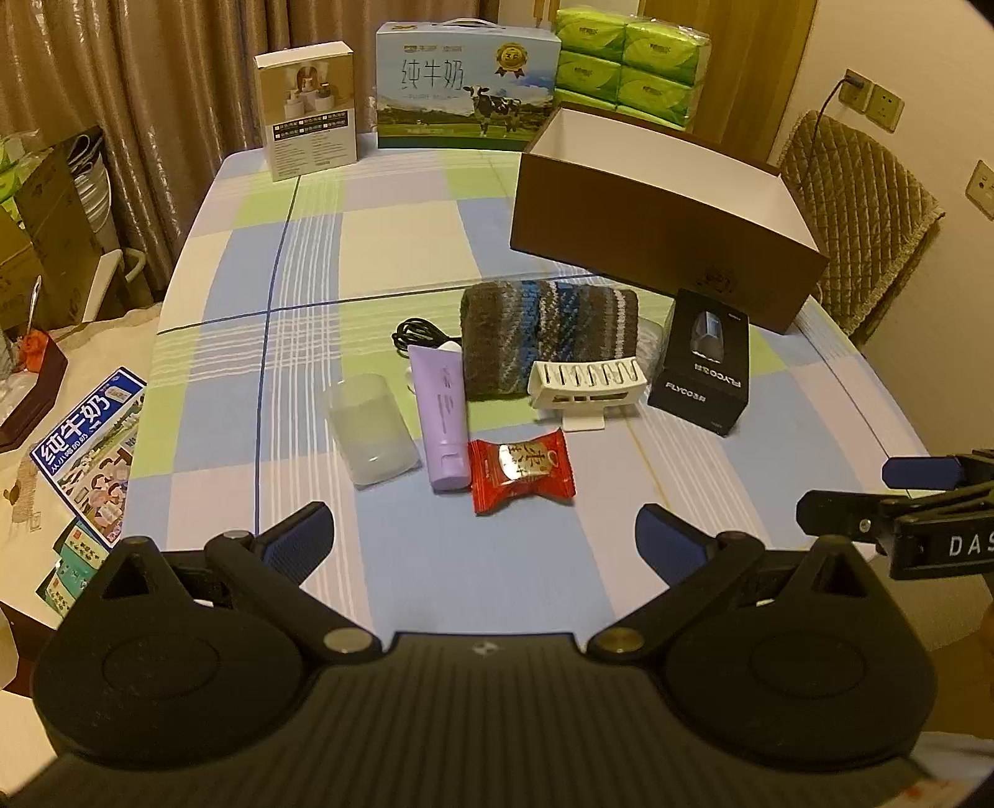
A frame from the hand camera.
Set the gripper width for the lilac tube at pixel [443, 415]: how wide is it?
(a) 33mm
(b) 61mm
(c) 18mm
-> (a) 33mm
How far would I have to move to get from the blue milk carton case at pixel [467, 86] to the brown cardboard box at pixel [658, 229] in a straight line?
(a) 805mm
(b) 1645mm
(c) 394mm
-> (c) 394mm
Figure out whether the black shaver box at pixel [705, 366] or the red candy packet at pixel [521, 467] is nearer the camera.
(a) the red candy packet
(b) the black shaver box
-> (a) the red candy packet
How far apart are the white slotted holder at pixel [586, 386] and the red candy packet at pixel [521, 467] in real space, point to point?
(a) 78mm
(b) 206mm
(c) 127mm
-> (a) 78mm
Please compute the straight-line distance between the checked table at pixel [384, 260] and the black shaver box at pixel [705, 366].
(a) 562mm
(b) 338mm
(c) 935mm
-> (b) 338mm
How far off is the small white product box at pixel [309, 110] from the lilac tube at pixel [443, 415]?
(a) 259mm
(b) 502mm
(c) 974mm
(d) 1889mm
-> (b) 502mm
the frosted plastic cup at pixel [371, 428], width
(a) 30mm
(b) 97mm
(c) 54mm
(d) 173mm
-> (c) 54mm
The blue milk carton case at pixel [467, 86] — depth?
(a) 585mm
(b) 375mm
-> (a) 585mm
